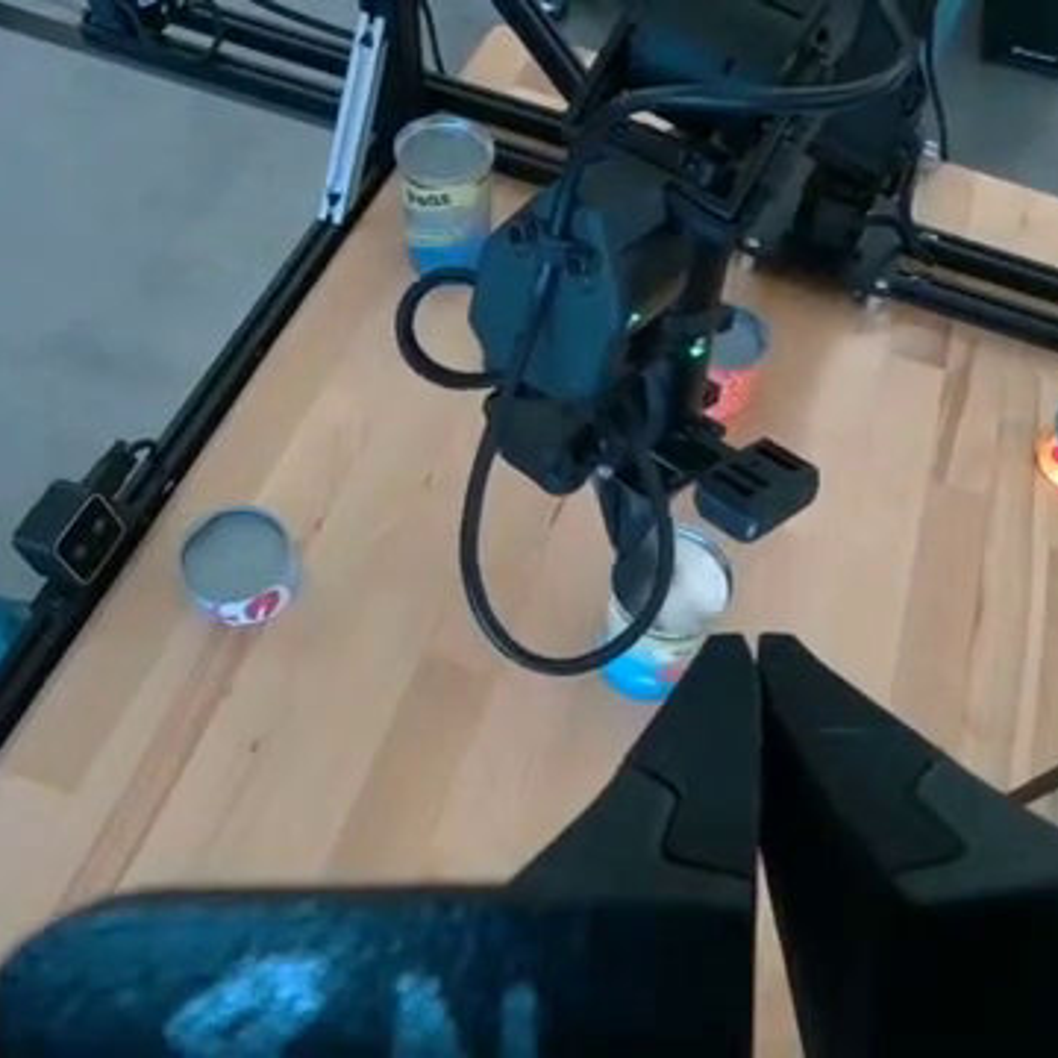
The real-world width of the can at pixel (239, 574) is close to 61 millimeters.
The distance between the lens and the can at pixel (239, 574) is 551 millimeters.
